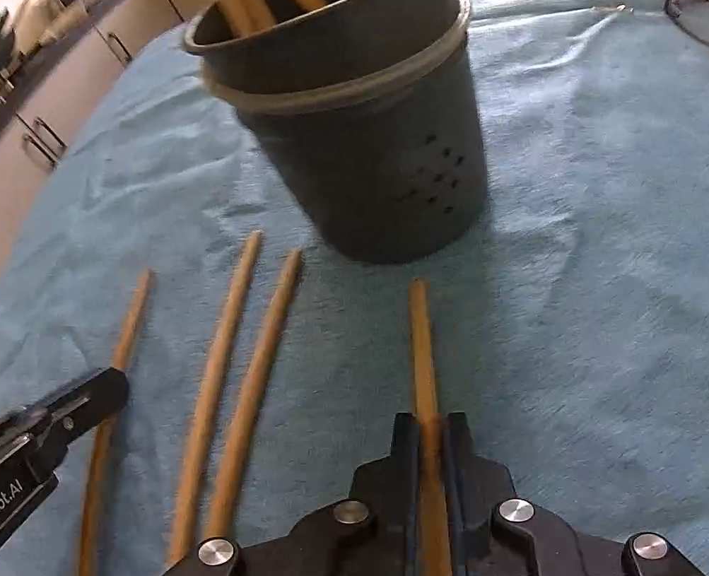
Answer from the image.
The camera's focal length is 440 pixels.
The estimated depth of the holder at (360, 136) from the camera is 11 centimetres.
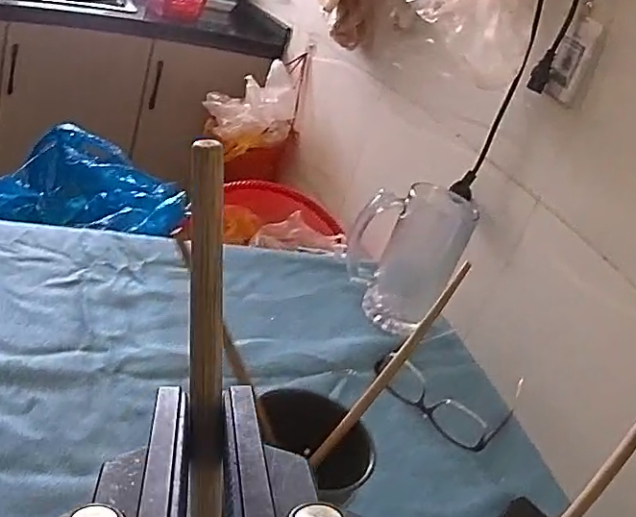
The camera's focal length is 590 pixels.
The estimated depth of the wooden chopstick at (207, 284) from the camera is 11 centimetres.
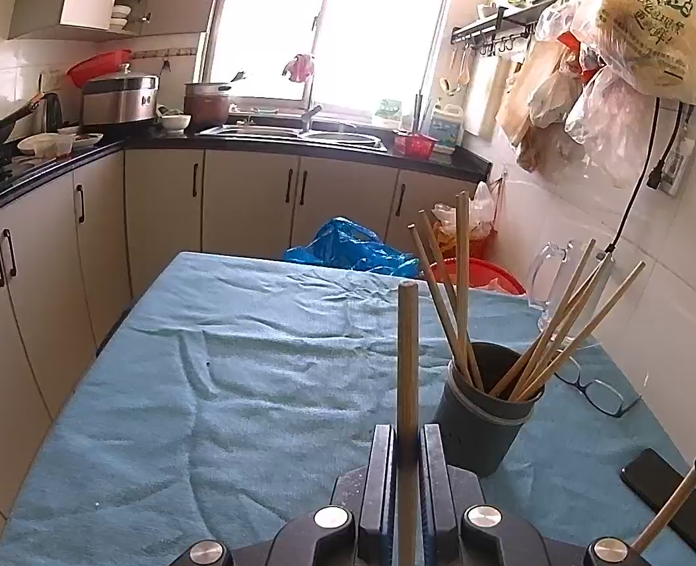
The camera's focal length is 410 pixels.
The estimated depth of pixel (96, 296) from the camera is 134 centimetres.
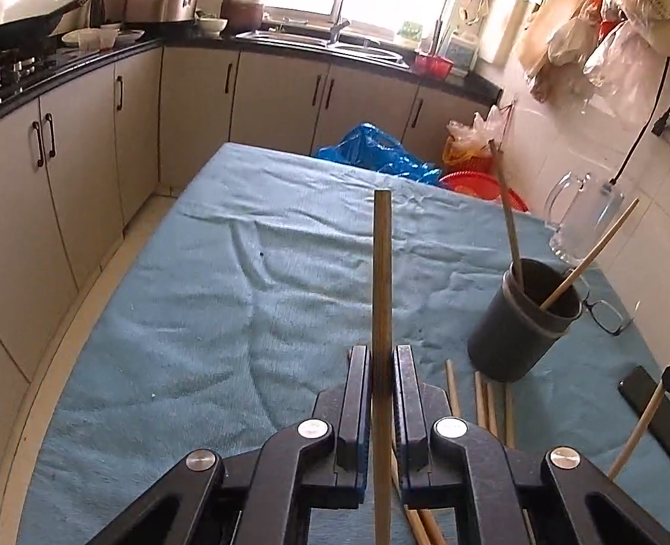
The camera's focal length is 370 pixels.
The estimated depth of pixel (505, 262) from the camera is 49 centimetres.
